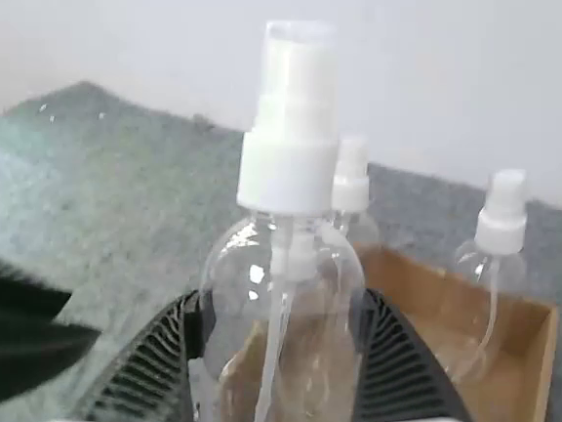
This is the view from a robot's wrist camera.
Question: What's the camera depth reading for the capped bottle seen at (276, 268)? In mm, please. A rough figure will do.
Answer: 115

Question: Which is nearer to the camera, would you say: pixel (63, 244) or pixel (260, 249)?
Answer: pixel (260, 249)

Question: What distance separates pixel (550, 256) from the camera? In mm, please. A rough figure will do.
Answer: 425

